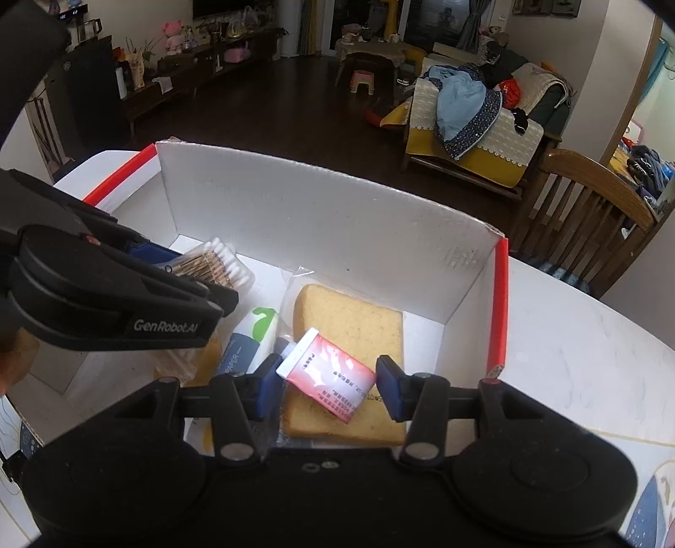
How far does the surface at 314,57 lie from the point of view of this shot? In cm, please. Tell me briefly. From where the picture was taken, the surface at 314,57 is about 351 centimeters away.
depth from camera for the surface at 361,89
In cm, please. Tell me briefly. In this image, the depth of the surface at 361,89 is roughly 266 centimeters.
Estimate the distance that separates the surface at 349,47 and the surface at 251,143. In cm, please. Tell me briefly. Straight-line distance, the surface at 349,47 to the surface at 251,143: 165 centimeters.
